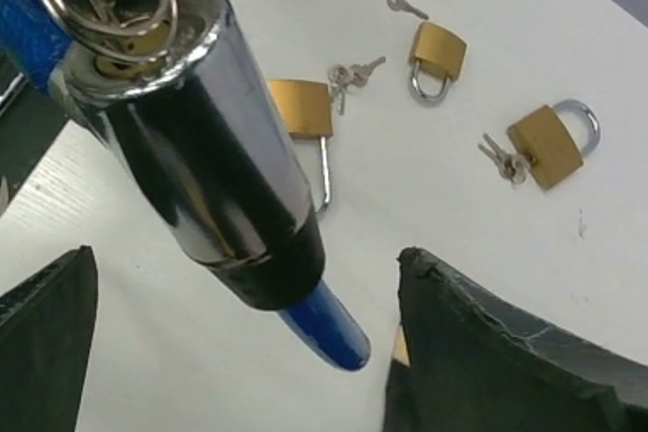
The width of the brass padlock at (439, 49) is 4.8 centimetres.
The overall length of the brass padlock at (439, 49) works out to 7.2 centimetres.
In camera coordinates, the brass padlock at (439, 49) has a depth of 58.7 centimetres.
